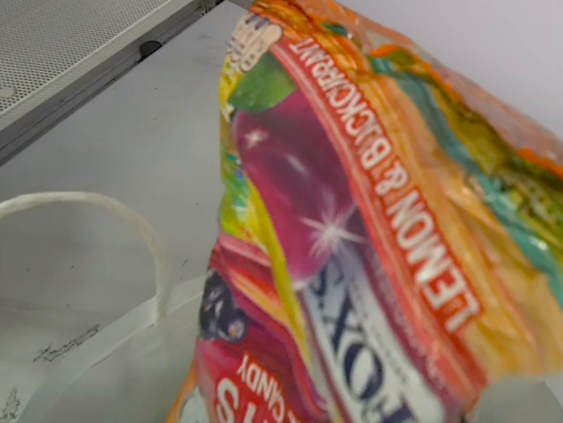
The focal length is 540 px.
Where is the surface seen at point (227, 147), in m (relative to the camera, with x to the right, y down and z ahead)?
(-0.011, -0.013, 0.121)

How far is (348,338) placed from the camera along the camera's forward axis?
0.07 meters

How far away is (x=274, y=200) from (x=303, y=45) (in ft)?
0.10

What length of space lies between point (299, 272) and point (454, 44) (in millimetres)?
597

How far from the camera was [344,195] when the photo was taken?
7.6 cm

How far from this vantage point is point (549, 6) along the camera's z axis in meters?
0.50

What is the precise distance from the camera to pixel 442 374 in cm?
6.4

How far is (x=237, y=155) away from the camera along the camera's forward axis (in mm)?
113

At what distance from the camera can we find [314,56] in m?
0.09

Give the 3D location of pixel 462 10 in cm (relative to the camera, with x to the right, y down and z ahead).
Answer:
(20.6, -21.2, 57.0)

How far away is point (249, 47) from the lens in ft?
0.36

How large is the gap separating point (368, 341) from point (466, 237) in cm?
1.7

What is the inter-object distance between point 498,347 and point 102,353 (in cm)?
20.8

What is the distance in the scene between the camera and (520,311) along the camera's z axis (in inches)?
2.46

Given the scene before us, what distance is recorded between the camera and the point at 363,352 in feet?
0.23

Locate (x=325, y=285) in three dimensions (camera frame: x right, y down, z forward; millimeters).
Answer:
(6, 9, 75)
